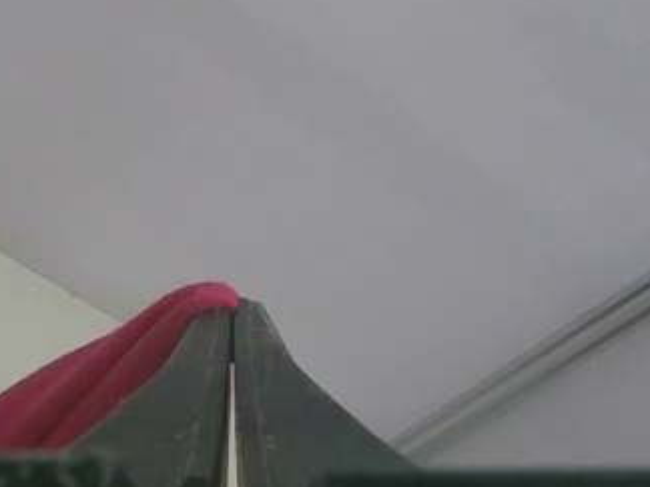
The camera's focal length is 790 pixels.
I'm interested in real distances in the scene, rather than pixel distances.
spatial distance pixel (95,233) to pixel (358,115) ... 12.0 inches.
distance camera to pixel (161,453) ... 3.0 inches.
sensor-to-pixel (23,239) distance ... 32.1 inches.
